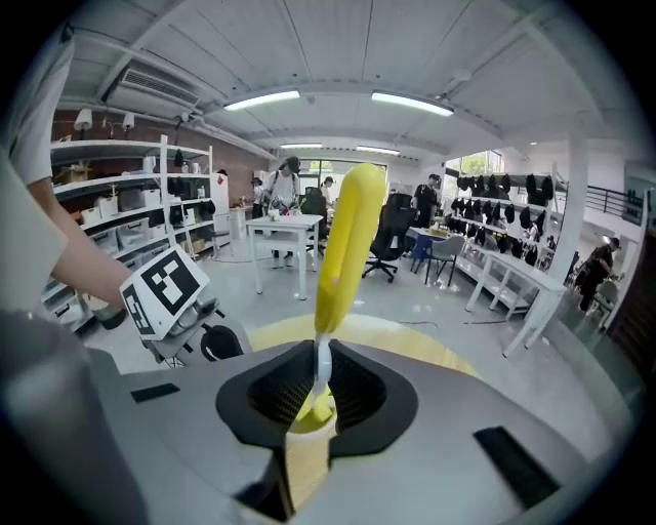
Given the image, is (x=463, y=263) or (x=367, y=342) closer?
(x=367, y=342)

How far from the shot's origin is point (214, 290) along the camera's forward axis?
164.1 cm

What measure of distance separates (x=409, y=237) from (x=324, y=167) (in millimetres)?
3708

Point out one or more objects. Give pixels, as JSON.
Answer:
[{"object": "yellow handle", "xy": [346, 247]}]

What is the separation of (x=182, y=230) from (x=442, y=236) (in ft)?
13.32

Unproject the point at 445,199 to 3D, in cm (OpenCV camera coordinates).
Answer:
(451.4, -247.4, 478.9)

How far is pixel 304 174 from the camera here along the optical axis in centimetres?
464.0

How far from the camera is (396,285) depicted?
6.606 feet

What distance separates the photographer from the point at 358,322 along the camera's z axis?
38.1cm

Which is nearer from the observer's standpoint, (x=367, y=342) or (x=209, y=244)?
(x=367, y=342)

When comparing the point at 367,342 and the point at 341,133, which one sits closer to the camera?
the point at 367,342

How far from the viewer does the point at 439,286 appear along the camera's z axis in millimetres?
2023

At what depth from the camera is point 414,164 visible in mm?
4322

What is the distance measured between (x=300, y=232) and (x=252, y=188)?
14.702 feet

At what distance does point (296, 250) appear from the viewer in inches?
55.78

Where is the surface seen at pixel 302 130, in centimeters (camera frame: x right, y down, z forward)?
(-59.7, -343.9, 323.9)

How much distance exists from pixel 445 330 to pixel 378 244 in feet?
4.16

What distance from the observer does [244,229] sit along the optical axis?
12.362ft
